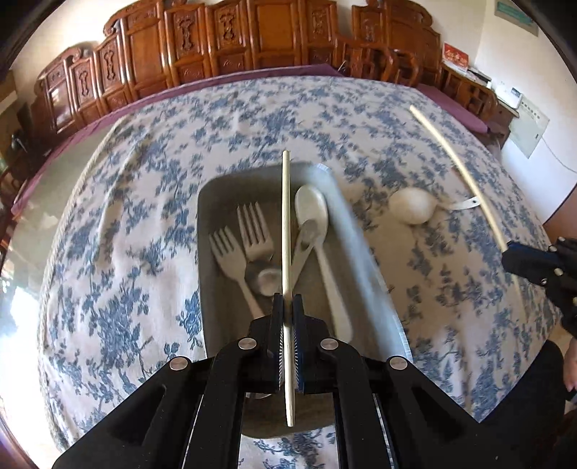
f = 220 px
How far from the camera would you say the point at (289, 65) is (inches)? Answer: 36.0 in
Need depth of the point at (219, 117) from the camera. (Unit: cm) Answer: 36.3 cm
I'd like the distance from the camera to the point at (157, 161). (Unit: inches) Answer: 11.7 in
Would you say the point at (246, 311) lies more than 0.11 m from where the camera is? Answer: yes
